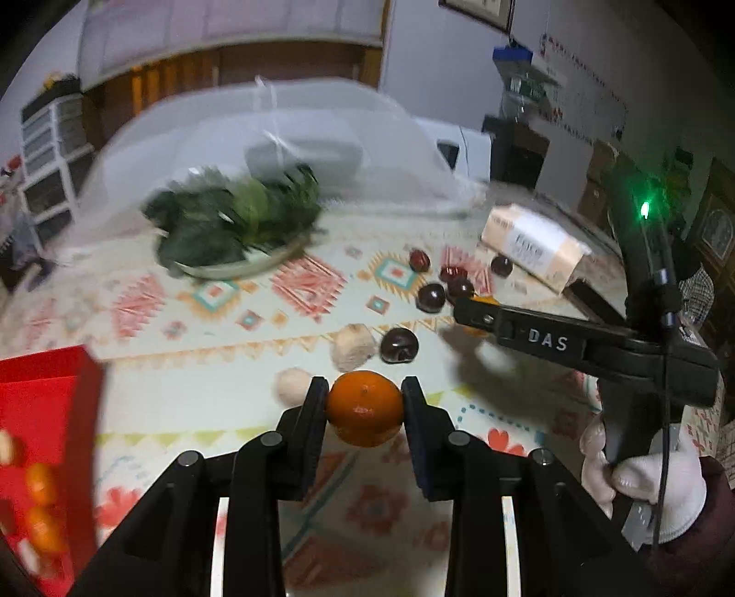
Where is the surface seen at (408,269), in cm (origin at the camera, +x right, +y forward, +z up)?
(4.6, 30.1, 4.5)

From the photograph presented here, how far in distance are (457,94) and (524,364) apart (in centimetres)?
155.4

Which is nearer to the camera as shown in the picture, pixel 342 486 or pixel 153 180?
pixel 342 486

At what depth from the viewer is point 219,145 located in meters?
0.366

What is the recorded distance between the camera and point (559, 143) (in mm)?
1457

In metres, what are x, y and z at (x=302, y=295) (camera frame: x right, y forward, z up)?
(-0.057, 0.252, 0.015)

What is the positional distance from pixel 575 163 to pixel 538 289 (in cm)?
233.5

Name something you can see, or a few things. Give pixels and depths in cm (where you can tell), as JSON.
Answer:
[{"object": "orange mandarin", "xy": [365, 408], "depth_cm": 10.1}, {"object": "red box", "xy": [41, 413]}]

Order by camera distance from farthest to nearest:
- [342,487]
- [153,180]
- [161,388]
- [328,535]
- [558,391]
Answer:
[153,180]
[558,391]
[161,388]
[342,487]
[328,535]

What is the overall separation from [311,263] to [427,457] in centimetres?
24.7

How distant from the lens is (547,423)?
0.177 m

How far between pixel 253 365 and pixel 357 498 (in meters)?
0.116

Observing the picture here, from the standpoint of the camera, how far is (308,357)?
205 mm

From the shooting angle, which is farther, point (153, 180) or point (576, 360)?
point (153, 180)

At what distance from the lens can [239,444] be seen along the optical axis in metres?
0.148

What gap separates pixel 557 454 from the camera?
0.514ft

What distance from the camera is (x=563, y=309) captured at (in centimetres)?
28.8

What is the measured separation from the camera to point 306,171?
0.308 m
